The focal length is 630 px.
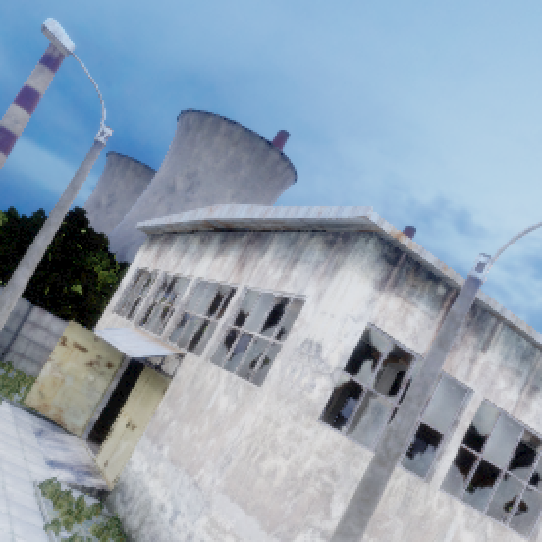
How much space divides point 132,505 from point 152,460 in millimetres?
1361

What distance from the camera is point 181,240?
26.7m

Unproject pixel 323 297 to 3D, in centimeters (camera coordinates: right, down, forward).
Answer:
(113, 66, 1551)

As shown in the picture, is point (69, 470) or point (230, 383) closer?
point (230, 383)

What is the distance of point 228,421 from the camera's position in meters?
15.9

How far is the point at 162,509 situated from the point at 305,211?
28.7 feet

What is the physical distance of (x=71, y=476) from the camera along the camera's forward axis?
19.2 m

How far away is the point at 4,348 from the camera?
107 feet

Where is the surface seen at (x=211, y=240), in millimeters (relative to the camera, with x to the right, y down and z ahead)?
(-2418, -1126, 23790)

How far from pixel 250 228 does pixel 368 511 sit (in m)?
12.7

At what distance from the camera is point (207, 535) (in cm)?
1404

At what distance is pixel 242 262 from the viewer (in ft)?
66.9

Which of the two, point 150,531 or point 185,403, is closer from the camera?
point 150,531

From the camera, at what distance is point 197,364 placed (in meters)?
19.1

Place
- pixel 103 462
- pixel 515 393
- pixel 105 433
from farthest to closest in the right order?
pixel 105 433
pixel 103 462
pixel 515 393

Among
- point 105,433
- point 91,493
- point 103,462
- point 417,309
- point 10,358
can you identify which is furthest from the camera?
point 10,358

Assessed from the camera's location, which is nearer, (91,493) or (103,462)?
(91,493)

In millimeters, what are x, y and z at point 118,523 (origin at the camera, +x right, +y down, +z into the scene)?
(-4267, 6984, 16824)

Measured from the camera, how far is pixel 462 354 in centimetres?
1673

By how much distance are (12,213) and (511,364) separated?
107ft

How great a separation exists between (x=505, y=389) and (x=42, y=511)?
12324mm

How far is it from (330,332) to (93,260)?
81.9 feet

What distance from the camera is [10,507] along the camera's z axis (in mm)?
14306
